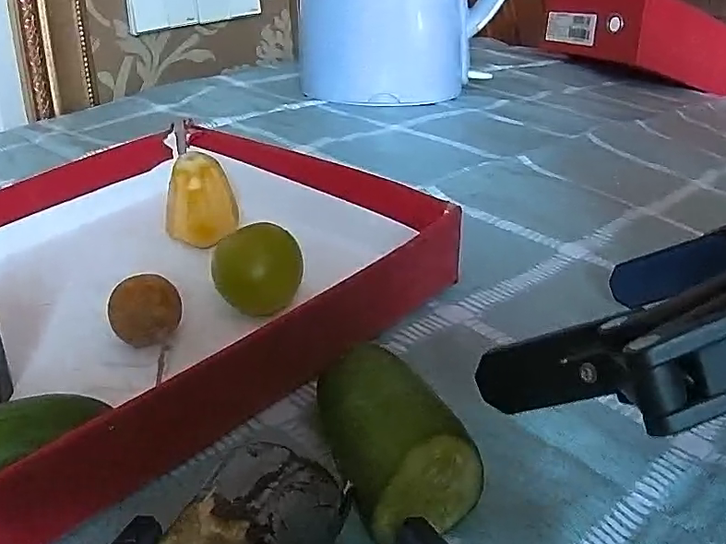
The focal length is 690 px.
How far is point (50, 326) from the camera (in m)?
0.271
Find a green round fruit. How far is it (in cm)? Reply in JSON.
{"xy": [258, 262], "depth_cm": 25.4}
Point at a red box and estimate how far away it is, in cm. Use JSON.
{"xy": [633, 25], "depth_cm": 61.6}
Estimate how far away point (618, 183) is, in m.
0.392
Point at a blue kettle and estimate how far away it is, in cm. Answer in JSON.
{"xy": [386, 25], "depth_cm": 52.9}
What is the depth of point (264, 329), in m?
0.197
